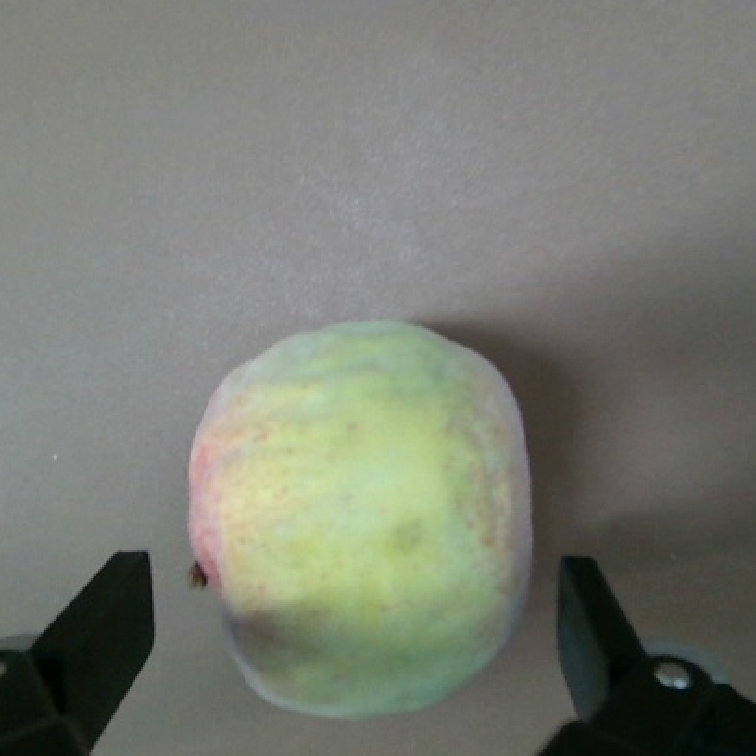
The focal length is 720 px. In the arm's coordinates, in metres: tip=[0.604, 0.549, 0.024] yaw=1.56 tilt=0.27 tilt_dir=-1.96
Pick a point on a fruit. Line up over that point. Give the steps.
Fruit: at (360, 501)
Going straight down, the gripper lands at: (361, 575)
Error right in the picture ≈ 0.015 m
Error up in the picture ≈ 0.030 m
Picture right, in the arm's axes = (cos(yaw), sin(yaw)) = (cos(1.56), sin(1.56)) = (0.011, 1.000)
Picture up, in the arm's axes = (-sin(yaw), cos(yaw)) = (-1.000, 0.011)
Move = error right × picture right + error up × picture up = 0.015 × (0.011, 1.000) + 0.030 × (-1.000, 0.011) = (-0.030, 0.015) m
Goal = tip + move = (0.604, 0.549) + (-0.030, 0.015) = (0.574, 0.564) m
Length of the move = √((-0.030)² + 0.015²) = 0.034 m
Lined up to begin with (within 0.02 m)? 0.034 ≥ 0.02, so no
